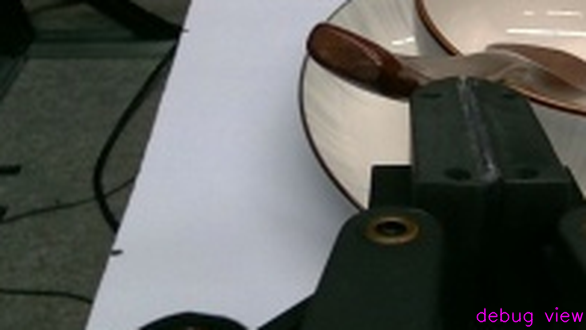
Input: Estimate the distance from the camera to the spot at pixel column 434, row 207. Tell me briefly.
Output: Roughly 83 millimetres.
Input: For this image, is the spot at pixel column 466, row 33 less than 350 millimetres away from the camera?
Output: yes
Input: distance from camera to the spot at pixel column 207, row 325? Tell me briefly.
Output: 67 millimetres, roughly.
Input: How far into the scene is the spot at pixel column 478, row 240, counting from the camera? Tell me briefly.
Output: Depth: 83 millimetres.
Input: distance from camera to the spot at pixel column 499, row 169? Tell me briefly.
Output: 84 millimetres.
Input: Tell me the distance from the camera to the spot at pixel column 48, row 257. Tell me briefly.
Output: About 1088 millimetres.
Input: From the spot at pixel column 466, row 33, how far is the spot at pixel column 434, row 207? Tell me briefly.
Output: 153 millimetres or so.
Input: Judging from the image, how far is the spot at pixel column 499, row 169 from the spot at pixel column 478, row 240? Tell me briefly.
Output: Estimated: 10 millimetres.
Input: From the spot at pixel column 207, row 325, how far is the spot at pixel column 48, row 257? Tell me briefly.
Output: Close to 1090 millimetres.
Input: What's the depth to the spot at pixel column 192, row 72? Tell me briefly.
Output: It's roughly 290 millimetres from the lens.
